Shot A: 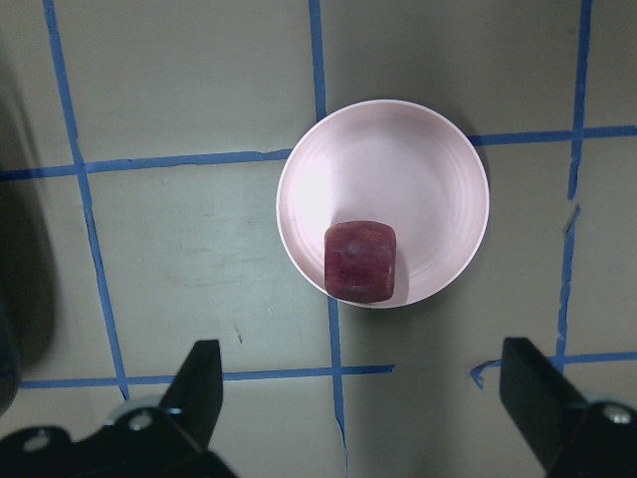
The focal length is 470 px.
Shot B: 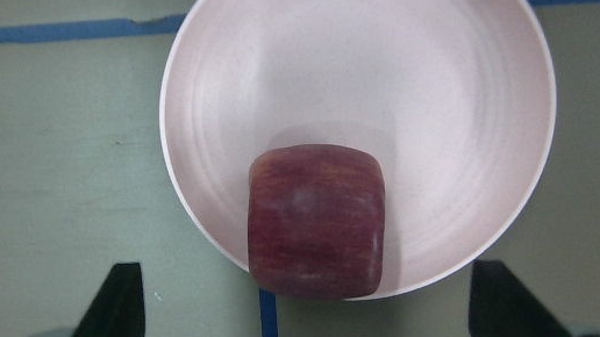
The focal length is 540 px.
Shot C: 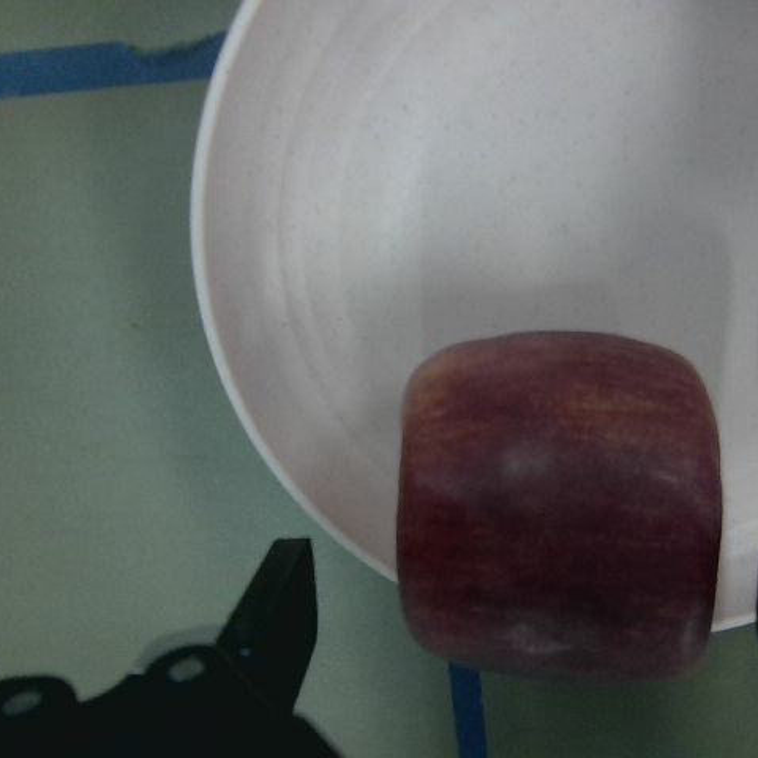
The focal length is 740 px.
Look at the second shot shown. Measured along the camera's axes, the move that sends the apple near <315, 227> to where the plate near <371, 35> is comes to 0.034 m right, 0.093 m up and 0.050 m forward.
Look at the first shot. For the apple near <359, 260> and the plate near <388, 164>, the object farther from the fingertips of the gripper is the plate.
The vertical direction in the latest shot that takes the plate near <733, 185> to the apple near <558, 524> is down.
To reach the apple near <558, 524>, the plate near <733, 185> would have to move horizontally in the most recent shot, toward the left.
